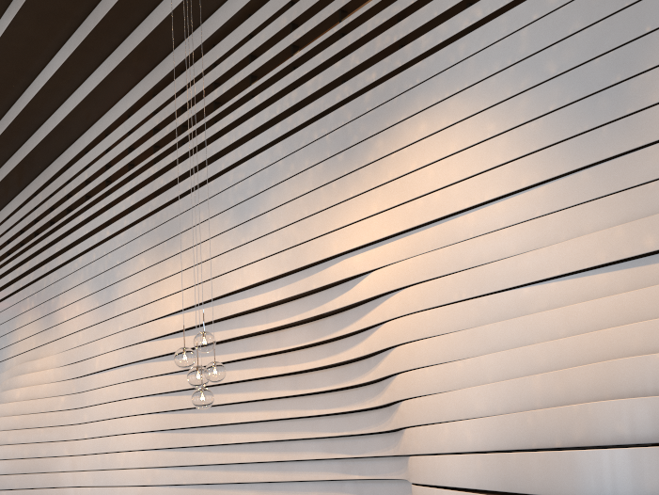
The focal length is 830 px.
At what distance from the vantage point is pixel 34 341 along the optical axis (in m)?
10.6

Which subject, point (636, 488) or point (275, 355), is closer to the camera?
point (636, 488)

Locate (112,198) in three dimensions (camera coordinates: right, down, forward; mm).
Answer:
(-2349, -527, 9061)

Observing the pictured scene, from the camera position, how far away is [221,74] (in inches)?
301

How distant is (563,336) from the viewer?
425 centimetres

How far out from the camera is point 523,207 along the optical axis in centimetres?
477

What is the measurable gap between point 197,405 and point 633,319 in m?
3.25

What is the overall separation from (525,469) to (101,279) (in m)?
6.71

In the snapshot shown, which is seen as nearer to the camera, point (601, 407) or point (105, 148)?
point (601, 407)

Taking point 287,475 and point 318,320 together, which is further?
point 287,475

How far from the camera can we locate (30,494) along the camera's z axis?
30.4 feet

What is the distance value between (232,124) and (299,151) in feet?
3.65

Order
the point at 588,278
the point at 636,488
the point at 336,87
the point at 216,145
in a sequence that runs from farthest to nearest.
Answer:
the point at 216,145 > the point at 336,87 > the point at 588,278 > the point at 636,488

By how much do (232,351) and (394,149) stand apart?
8.35ft

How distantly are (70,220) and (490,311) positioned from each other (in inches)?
270

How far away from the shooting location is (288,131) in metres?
6.61

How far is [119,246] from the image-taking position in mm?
8810

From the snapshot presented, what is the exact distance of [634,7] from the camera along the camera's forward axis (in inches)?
173

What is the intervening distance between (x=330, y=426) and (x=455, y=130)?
2.70 meters

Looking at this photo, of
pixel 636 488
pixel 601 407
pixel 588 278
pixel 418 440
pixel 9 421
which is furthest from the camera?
pixel 9 421

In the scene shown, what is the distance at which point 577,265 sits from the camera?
14.3 ft

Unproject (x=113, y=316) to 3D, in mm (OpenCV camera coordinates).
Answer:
(-2316, 731, 8788)

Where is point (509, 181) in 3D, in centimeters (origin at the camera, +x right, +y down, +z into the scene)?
(101, -36, 485)
